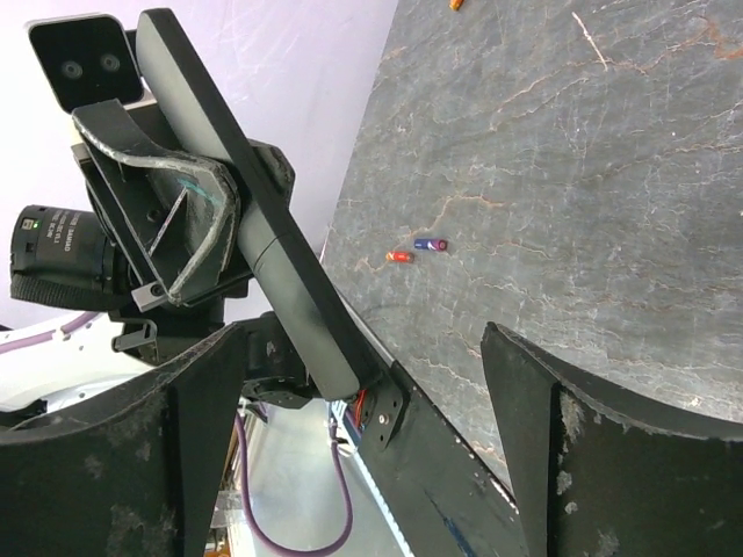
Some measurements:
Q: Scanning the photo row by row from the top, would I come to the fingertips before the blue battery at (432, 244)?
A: No.
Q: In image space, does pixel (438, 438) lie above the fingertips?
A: No.
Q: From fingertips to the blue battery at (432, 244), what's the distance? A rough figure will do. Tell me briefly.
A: From the end effector fingertips to the blue battery at (432, 244) it is 30 centimeters.
